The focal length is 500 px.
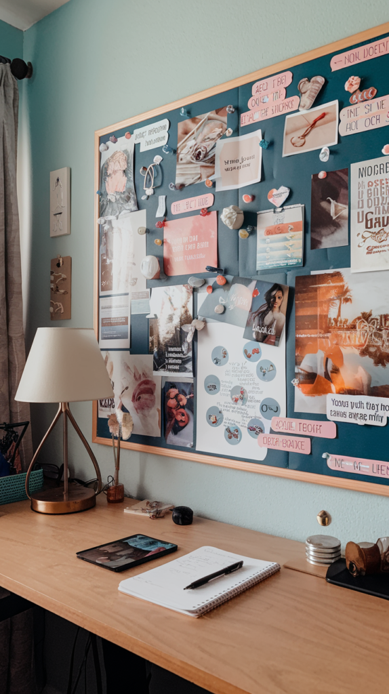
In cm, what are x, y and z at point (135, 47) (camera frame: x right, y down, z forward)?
(-20, -102, 171)

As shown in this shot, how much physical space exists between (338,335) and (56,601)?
0.86 metres

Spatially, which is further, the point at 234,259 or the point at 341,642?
the point at 234,259

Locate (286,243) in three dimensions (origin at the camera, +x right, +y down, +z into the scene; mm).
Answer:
(242, -273, 1328)

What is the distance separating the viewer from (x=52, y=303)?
2.01 m

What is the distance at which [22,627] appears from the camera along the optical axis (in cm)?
179

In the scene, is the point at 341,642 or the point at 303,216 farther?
the point at 303,216

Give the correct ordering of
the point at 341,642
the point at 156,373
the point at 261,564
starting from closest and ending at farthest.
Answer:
the point at 341,642, the point at 261,564, the point at 156,373

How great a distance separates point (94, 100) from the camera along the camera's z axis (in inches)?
73.2

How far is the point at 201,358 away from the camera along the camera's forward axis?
4.95ft

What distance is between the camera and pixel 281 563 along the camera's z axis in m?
1.16

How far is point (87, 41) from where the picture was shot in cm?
187

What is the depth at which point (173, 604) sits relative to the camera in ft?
3.07

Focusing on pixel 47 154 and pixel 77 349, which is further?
pixel 47 154

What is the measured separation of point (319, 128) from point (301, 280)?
38cm

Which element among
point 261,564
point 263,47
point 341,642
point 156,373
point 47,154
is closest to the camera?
point 341,642

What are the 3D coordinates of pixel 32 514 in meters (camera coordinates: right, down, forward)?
(-0.49, 0.51, 1.53)

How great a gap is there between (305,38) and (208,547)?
1313mm

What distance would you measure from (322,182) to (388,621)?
0.98 meters

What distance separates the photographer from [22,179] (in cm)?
216

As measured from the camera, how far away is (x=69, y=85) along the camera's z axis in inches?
76.9

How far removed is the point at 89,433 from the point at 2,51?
160cm

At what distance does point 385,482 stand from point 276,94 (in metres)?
1.03
